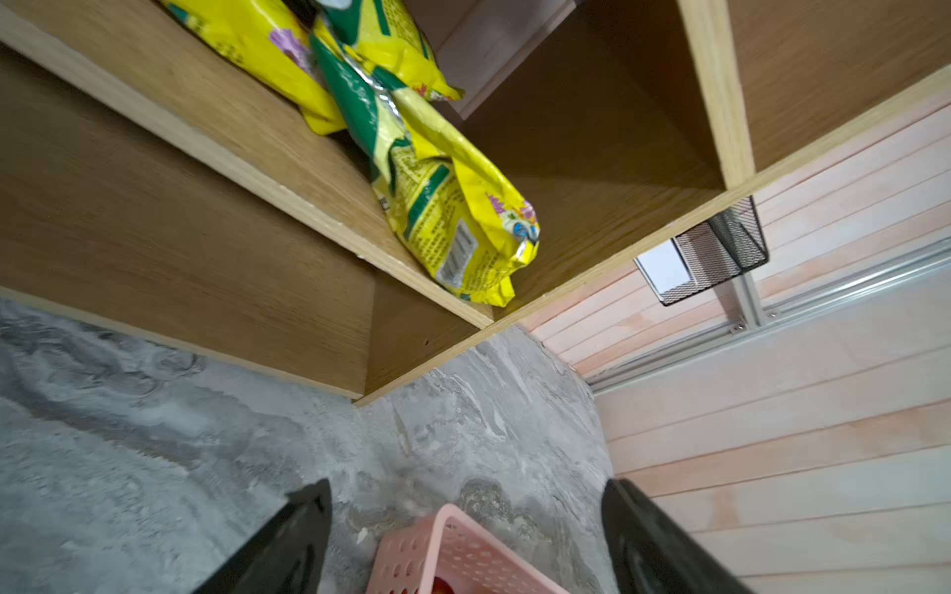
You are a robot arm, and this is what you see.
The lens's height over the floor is twenty-eight centimetres.
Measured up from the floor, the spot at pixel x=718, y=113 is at thirty-one centimetres.
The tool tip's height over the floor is twenty-one centimetres.
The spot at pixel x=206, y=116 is seventeen centimetres above the floor.
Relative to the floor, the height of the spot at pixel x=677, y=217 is twenty-nine centimetres.
